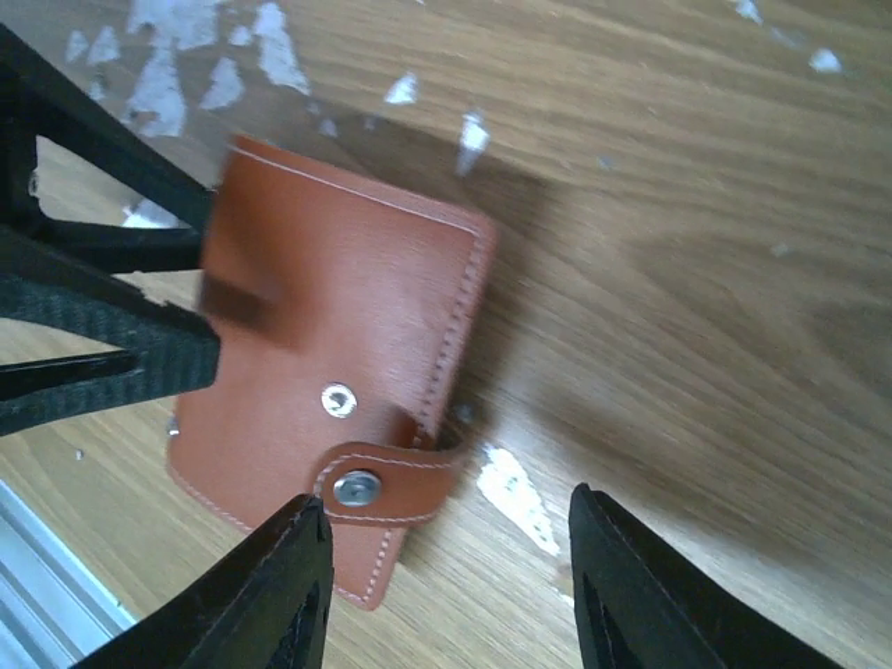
[request] To crop the brown wallet out of the photo while keeping the metal snap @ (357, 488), which edge should you trim from: bottom or top?
[reply] Top.
[request] Suppose the image is a map with north at the top. Is the brown wallet north of the metal snap?
[reply] Yes.
